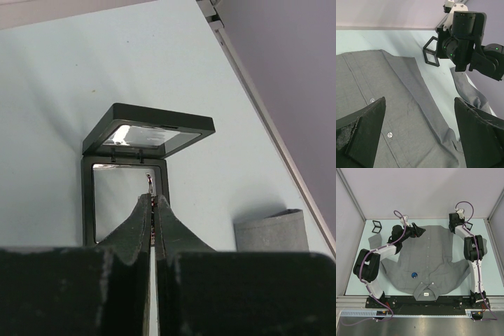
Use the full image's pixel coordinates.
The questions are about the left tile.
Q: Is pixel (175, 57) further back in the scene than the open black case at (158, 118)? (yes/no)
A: yes
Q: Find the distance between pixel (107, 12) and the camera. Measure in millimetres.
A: 242
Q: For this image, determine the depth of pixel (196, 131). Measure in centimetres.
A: 17.3
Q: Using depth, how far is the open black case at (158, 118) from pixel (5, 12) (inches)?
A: 5.9
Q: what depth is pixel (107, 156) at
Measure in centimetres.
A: 20.3
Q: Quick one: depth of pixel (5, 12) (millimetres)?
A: 195
